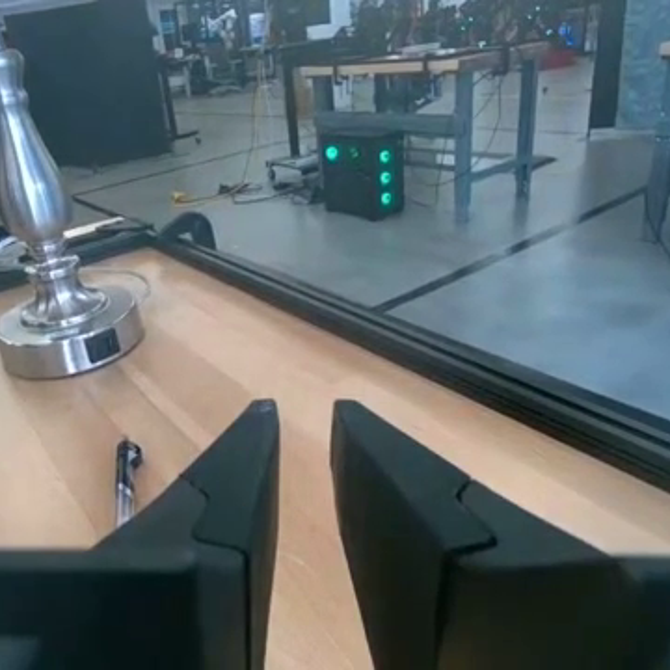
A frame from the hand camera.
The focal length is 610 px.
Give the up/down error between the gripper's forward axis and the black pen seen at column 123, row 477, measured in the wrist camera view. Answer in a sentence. You need 0.148 m down.
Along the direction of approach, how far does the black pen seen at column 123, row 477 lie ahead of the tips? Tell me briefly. 0.205 m.
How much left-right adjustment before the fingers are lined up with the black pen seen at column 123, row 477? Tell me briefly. 0.085 m to the left, more or less.
